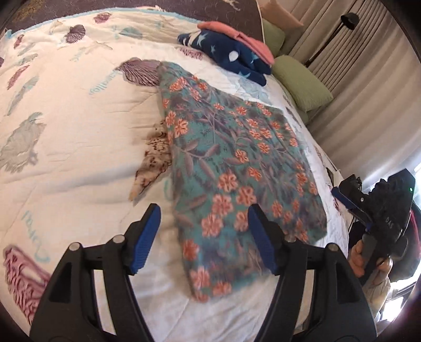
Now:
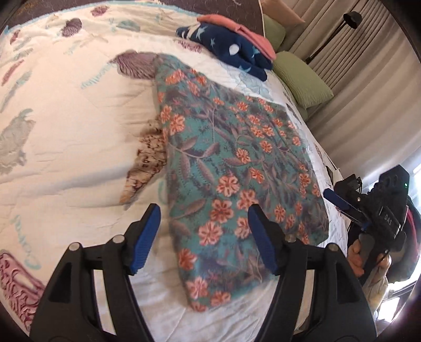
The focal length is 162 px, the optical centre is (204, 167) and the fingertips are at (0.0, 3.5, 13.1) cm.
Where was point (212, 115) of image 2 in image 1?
[213, 119]
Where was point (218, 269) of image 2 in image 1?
[219, 261]
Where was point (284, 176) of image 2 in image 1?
[281, 175]
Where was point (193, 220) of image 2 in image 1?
[196, 213]
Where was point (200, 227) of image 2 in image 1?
[202, 219]
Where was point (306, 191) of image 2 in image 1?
[303, 189]
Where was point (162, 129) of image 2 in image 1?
[167, 132]
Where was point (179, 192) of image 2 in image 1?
[183, 188]
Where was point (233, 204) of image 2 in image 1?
[232, 199]
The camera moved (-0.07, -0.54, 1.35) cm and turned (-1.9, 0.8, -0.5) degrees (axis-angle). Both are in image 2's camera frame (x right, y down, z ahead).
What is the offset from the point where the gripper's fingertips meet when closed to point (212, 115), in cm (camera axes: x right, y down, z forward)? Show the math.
Same point in image 1: (213, 119)
Lens distortion: small
Without the rotation = (213, 119) rotated by (1.9, -0.8, 0.5) degrees = (211, 113)
Disparity in y = 113 - 115 = -2 px, too small to triangulate
Estimated depth ≈ 17.4 cm
Right of the camera ≈ 1.0 cm
Down from the camera ≈ -5.8 cm
Offset = (right, down, depth) - fingertips = (1.0, -5.8, 17.4) - (0.0, 3.5, 13.1) = (1.0, -9.3, 4.3) cm
If I closed now, would that point be between the fingertips? no
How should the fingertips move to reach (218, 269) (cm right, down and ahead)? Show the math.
Same point in image 1: (219, 261)
Lens distortion: too large to triangulate
Estimated depth ≈ 11.1 cm
Right of the camera ≈ 1.1 cm
Down from the camera ≈ 8.2 cm
Offset = (right, down, depth) - fingertips = (1.1, 8.2, 11.1) - (0.0, 3.5, 13.1) = (1.1, 4.7, -2.0) cm
If I closed now, would that point be between the fingertips? no
